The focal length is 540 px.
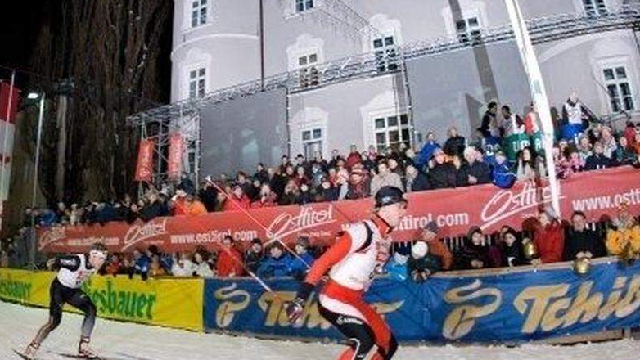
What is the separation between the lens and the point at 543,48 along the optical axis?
22.5m

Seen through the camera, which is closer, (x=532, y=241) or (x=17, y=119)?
(x=532, y=241)

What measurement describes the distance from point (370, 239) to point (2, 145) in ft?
77.7

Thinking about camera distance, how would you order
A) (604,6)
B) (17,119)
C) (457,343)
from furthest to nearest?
(17,119)
(604,6)
(457,343)

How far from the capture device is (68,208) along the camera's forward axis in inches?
1029

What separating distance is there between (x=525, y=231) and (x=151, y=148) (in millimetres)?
17492

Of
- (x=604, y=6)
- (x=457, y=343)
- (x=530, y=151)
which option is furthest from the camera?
(x=604, y=6)

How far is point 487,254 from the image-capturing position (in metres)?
11.2

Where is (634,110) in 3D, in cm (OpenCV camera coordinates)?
(1133, -252, 2083)

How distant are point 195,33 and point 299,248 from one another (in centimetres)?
1897

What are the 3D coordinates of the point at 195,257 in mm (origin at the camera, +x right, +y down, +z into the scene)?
(-3512, 2170, 14949)

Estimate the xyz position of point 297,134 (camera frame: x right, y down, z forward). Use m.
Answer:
(-1.08, -2.08, 24.99)

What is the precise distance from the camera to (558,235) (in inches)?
413

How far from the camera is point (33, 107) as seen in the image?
34.3 m

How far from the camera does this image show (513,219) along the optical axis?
39.8 ft

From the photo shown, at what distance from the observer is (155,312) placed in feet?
45.6

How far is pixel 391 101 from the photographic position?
23.1 metres

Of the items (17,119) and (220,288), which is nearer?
(220,288)

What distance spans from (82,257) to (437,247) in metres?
6.84

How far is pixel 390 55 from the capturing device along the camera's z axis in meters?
23.3

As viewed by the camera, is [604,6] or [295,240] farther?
[604,6]

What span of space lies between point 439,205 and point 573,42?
41.4 ft

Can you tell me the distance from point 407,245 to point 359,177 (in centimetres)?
238
